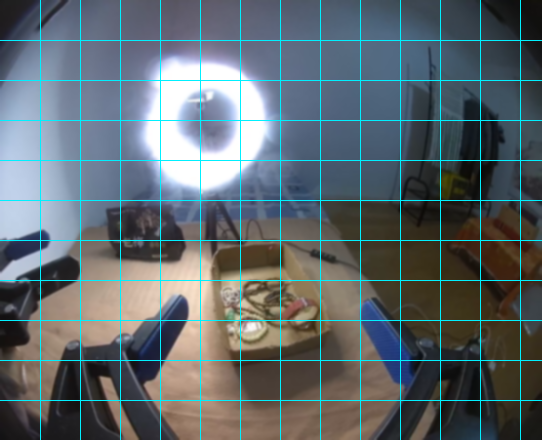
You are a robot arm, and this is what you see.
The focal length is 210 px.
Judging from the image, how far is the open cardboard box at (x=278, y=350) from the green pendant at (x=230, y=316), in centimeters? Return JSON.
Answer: {"answer_cm": 12.9}
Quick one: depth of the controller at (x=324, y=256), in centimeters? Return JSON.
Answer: {"answer_cm": 54.7}
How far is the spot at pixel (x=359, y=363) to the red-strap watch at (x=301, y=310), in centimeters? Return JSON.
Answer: {"answer_cm": 14.8}
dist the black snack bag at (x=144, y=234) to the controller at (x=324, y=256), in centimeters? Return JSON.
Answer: {"answer_cm": 49.6}
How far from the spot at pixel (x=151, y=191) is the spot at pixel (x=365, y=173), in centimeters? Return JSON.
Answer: {"answer_cm": 182.7}
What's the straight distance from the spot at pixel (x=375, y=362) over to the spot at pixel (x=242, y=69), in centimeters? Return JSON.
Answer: {"answer_cm": 189.1}
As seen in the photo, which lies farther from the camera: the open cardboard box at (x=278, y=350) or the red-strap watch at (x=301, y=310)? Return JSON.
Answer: {"answer": "red-strap watch"}
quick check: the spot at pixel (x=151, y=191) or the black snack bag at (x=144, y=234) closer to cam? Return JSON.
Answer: {"answer": "black snack bag at (x=144, y=234)"}
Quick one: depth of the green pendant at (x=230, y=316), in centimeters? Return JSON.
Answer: {"answer_cm": 37.1}
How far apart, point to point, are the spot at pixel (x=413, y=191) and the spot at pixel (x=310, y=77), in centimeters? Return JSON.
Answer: {"answer_cm": 137.0}
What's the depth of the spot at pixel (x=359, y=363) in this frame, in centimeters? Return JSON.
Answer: {"answer_cm": 29.0}
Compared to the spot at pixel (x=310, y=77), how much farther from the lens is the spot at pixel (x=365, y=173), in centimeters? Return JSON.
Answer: {"answer_cm": 49.7}
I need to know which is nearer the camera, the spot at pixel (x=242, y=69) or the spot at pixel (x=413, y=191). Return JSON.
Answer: {"answer": "spot at pixel (x=242, y=69)"}
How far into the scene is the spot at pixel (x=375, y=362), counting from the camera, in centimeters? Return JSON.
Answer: {"answer_cm": 28.8}
